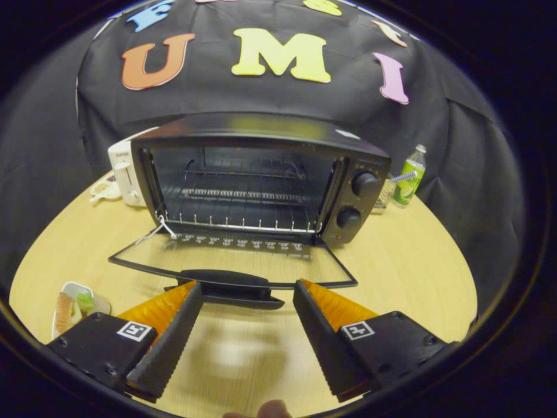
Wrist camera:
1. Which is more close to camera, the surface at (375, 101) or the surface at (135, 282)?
the surface at (135, 282)
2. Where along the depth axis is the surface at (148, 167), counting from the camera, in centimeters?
19.7 centimetres
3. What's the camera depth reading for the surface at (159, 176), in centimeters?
22.9 centimetres
